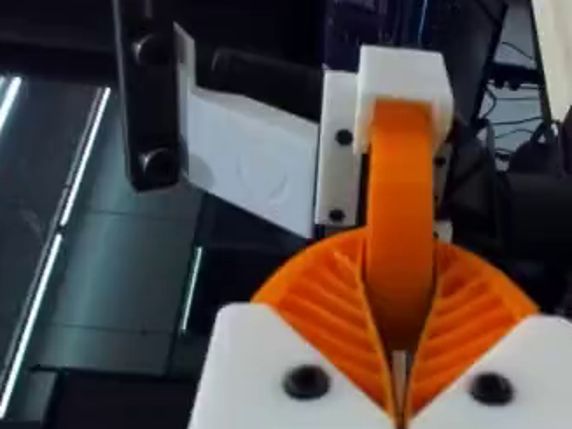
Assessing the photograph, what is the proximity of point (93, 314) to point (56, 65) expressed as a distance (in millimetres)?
1252

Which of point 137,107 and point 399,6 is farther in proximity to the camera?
point 399,6

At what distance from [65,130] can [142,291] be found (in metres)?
0.915

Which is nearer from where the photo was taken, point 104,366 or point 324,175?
point 324,175

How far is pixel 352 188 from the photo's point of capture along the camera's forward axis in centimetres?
28.6

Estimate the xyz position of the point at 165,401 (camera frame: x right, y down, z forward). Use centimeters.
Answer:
(-32.7, 52.0, 185.2)

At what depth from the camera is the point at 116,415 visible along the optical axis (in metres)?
1.816

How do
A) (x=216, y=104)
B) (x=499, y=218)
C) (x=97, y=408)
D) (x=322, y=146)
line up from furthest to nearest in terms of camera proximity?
(x=97, y=408) → (x=499, y=218) → (x=216, y=104) → (x=322, y=146)

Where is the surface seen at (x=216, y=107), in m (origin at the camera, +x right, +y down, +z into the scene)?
(-0.035, -0.055, 0.340)

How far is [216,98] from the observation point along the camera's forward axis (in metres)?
0.346

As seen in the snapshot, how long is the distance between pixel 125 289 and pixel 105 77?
1.086 meters

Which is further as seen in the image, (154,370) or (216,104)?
(154,370)

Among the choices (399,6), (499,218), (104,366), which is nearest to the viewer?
(499,218)

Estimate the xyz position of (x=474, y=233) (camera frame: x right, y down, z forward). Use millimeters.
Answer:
(122, 13, 403)

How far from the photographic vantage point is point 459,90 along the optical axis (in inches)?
38.78

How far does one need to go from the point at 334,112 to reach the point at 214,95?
100 millimetres

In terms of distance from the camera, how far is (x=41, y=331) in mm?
2924

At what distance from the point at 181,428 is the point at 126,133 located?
158.9cm

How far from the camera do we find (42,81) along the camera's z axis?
132.93 inches

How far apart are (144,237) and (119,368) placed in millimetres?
647

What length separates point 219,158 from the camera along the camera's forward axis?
34.8 centimetres

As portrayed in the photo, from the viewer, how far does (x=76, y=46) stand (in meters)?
3.297

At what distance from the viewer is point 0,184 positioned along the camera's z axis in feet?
10.354
